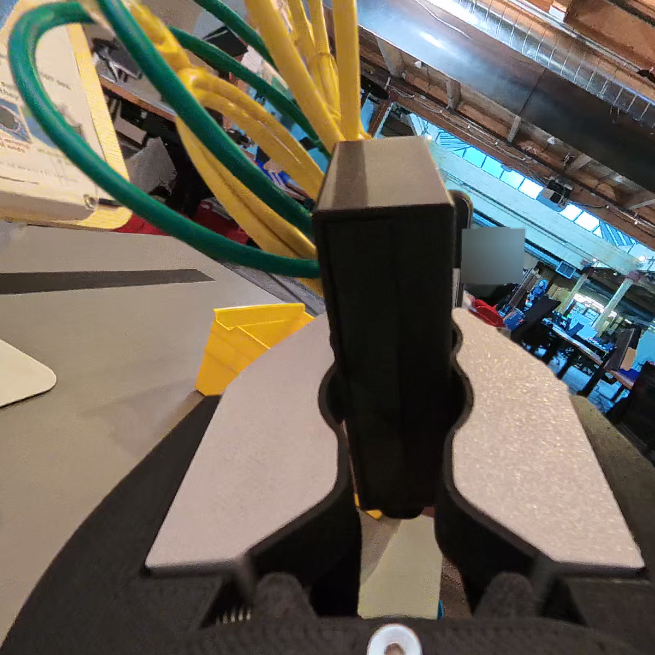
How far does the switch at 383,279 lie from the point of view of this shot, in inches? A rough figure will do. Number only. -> 3
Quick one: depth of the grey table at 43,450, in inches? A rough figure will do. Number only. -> 15
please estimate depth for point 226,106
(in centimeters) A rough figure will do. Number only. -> 14
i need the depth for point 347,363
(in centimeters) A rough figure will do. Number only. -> 10
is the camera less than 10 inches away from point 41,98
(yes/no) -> yes
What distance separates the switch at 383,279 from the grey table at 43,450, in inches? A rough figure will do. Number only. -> 15
